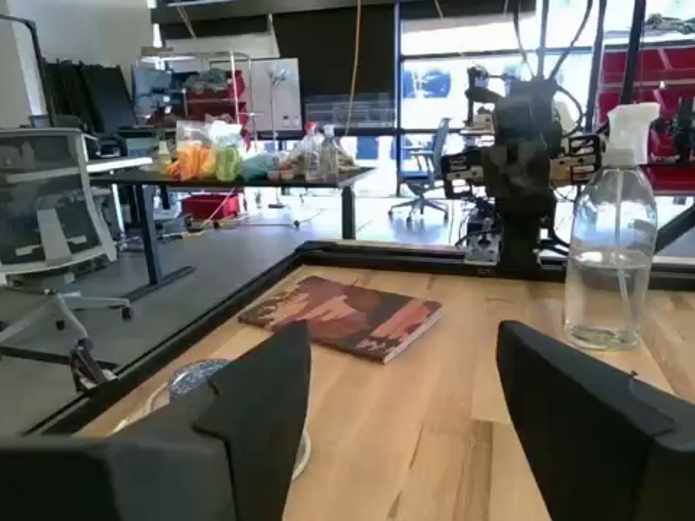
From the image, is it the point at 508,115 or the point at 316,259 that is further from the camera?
the point at 316,259

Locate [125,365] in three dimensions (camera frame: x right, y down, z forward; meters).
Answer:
(-0.214, 0.101, 0.456)

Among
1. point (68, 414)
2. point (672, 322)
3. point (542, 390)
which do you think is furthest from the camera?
point (672, 322)

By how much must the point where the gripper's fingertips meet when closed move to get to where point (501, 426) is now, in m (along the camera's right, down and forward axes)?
(0.109, 0.113, 0.259)

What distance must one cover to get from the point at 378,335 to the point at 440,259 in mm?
270

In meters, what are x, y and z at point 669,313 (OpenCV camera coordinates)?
(0.376, 0.062, 0.528)

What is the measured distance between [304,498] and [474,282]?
17.08 inches

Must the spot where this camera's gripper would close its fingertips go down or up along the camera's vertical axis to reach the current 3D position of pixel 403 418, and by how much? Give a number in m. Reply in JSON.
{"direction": "down", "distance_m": 0.112}

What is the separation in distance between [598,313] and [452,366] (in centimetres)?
16.3

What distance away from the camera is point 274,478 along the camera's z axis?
0.078 meters

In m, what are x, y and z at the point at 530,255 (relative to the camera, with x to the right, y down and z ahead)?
(0.272, -0.007, 0.685)

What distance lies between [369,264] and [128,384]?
1.339ft

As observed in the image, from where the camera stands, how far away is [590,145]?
1.737 feet

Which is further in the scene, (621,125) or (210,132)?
(210,132)

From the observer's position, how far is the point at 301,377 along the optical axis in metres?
0.095

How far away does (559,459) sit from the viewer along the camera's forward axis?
0.255 ft

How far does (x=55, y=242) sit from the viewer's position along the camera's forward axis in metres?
2.590

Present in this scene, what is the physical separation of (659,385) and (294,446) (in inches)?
16.51

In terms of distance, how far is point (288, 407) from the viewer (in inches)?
3.37

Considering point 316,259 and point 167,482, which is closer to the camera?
point 167,482

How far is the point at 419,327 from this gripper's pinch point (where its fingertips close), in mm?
413

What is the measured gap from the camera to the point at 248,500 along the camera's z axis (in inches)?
2.61

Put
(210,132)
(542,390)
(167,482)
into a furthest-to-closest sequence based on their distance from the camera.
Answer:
(210,132)
(542,390)
(167,482)

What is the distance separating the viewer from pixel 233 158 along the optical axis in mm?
2627

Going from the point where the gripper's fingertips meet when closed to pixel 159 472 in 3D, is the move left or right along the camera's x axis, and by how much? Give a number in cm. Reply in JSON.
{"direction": "left", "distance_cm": 3.2}

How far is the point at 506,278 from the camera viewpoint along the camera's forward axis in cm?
67.4

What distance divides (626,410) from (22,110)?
4655 millimetres
